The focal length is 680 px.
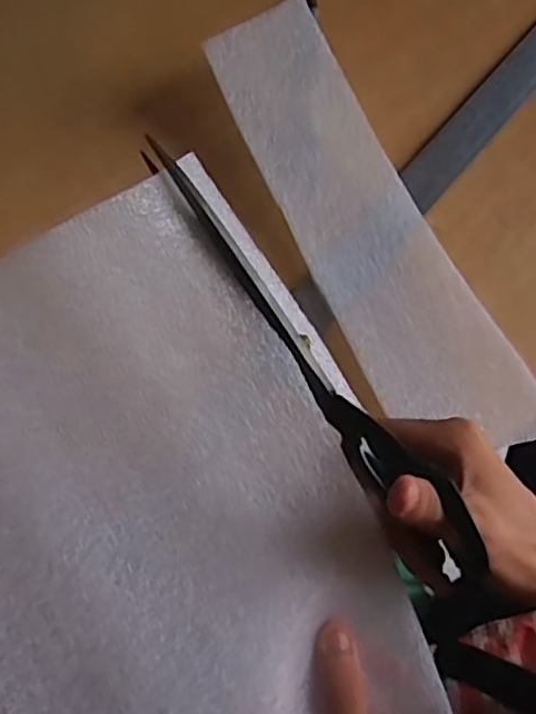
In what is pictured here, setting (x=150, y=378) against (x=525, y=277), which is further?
(x=525, y=277)

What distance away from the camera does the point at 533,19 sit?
0.443 meters

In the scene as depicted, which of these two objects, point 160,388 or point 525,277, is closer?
point 160,388

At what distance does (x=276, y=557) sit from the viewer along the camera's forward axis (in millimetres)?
309

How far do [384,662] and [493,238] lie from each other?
25.4cm

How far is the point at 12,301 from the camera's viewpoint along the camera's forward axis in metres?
0.297

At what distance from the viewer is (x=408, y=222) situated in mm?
412

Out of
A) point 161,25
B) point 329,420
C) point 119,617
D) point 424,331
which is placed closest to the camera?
point 119,617

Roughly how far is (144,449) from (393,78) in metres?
0.295

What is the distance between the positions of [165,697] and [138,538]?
0.064 m

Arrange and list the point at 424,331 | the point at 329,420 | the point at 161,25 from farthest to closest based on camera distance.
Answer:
1. the point at 161,25
2. the point at 424,331
3. the point at 329,420

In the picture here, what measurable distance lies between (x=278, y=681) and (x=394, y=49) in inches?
15.05

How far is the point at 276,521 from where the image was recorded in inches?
12.27

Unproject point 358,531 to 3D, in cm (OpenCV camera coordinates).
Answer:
(4.2, 8.0, 31.5)

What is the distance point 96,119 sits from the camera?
1.464ft

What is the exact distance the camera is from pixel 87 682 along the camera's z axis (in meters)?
0.285

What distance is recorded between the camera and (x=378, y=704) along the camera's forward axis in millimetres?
316

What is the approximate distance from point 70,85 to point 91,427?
264 mm

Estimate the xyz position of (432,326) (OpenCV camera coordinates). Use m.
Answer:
(0.098, -0.018, 0.402)

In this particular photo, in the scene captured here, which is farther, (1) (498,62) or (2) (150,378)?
(1) (498,62)

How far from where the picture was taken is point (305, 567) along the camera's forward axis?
12.24 inches

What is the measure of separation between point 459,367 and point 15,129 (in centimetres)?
32.3

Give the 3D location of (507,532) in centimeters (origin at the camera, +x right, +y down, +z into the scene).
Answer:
(10.4, 7.6, 29.3)
